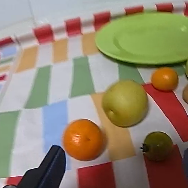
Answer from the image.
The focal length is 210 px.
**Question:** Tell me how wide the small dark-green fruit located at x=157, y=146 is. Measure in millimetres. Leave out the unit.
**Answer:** 30

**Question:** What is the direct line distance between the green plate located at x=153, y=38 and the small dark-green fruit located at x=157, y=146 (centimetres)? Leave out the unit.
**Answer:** 25.5

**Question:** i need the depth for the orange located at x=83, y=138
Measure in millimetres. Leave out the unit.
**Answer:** 188

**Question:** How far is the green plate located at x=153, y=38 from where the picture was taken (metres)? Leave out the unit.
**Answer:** 0.388

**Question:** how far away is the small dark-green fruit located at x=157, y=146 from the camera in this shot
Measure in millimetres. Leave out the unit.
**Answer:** 186

